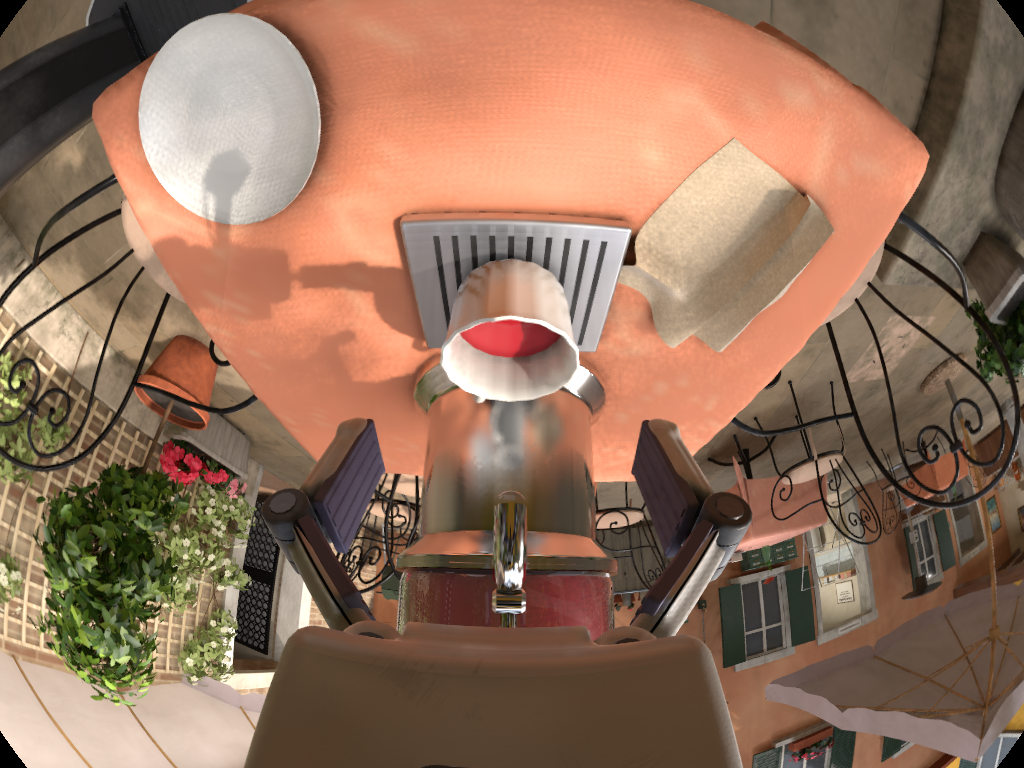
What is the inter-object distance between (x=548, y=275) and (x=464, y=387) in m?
0.091

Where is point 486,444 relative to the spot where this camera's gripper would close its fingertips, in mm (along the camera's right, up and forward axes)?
(-18, -25, 158)

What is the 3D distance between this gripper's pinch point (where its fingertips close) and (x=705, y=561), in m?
0.079

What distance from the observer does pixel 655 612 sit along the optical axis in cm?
6.6

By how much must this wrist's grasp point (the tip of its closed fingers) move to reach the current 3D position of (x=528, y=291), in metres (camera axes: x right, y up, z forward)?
(0.011, 0.075, 0.072)

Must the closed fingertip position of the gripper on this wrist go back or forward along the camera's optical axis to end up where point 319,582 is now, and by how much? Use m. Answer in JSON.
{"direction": "back", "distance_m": 0.063}

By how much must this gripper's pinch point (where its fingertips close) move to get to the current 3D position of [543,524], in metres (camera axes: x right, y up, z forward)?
(0.025, -0.081, 0.127)

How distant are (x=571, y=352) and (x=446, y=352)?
0.074 meters

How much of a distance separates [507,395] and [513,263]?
0.090 m

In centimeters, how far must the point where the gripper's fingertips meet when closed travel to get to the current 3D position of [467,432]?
17.4

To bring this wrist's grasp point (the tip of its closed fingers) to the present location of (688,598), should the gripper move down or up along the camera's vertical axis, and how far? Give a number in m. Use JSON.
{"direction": "down", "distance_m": 0.027}

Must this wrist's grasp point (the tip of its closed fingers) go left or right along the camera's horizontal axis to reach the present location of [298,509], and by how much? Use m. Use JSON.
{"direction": "left", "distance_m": 0.056}

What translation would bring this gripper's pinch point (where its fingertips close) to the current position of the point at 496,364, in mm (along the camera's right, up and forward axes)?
(-9, 37, 133)

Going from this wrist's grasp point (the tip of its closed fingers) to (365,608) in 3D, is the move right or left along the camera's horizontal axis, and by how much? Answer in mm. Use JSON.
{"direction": "left", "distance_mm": 32}

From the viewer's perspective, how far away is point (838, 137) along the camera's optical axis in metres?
0.137

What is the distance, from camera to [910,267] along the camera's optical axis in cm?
75.2

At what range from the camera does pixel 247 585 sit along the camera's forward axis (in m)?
3.161

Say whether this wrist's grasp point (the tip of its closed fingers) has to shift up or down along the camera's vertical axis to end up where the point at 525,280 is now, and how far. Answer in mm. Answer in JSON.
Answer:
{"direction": "up", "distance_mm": 83}

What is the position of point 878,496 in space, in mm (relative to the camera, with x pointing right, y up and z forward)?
(6263, -1923, 3952)

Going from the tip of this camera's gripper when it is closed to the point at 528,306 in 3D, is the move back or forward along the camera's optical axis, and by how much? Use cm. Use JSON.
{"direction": "forward", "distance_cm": 6.4}
